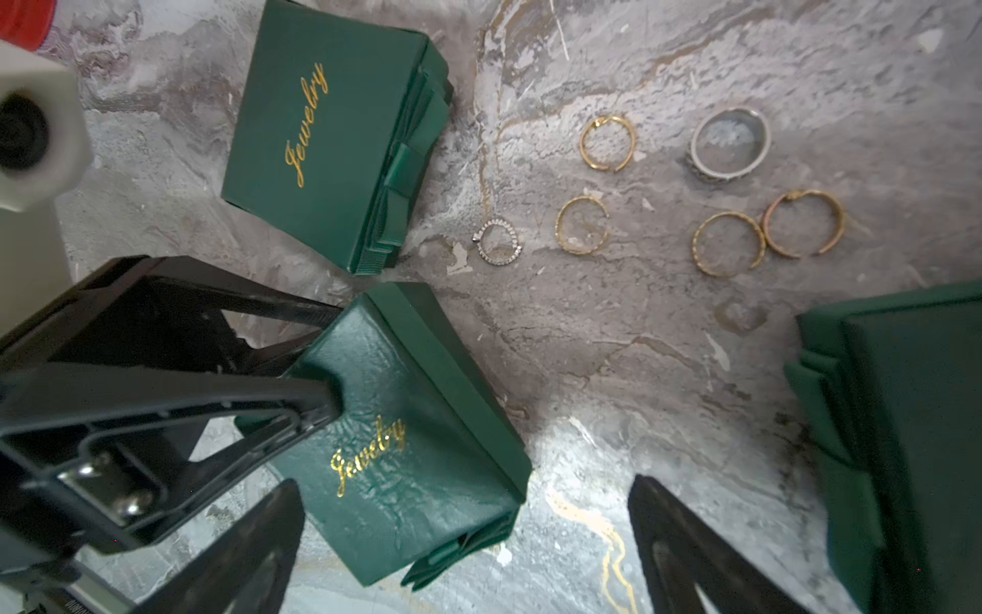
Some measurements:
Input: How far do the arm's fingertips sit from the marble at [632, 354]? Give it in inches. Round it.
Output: 3 in
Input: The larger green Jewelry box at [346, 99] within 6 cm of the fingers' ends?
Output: no
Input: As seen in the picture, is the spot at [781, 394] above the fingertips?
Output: yes
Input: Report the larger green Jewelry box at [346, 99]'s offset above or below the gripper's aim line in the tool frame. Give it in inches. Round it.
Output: up by 4 in
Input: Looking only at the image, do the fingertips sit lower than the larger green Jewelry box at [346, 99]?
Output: yes
